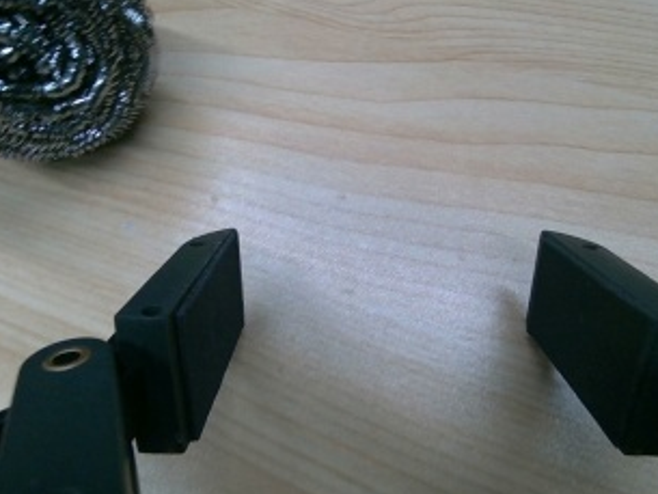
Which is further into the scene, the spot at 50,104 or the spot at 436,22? spot at 436,22
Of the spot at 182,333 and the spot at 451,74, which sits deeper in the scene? spot at 451,74
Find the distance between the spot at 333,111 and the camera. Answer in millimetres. 135
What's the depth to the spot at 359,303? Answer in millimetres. 109
